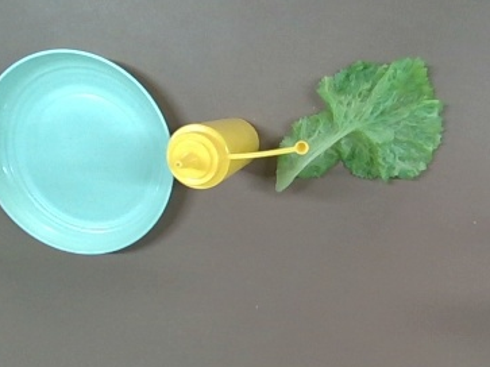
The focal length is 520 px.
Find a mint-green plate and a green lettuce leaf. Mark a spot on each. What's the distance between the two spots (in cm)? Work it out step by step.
Mint-green plate: at (74, 151), depth: about 52.9 cm
Green lettuce leaf: at (375, 120), depth: about 48.3 cm
Gap in the image plane: about 30.2 cm
Depth gap = 52.9 - 48.3 = 4.6 cm
Total distance = sqrt(gap in the image plane^2 + depth gap^2) = sqrt(30.2^2 + 4.6^2) = 30.5 cm
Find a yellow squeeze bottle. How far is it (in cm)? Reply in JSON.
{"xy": [212, 153], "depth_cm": 37.2}
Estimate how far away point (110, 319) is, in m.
0.585
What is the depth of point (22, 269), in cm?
57.7
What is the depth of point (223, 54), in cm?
49.6
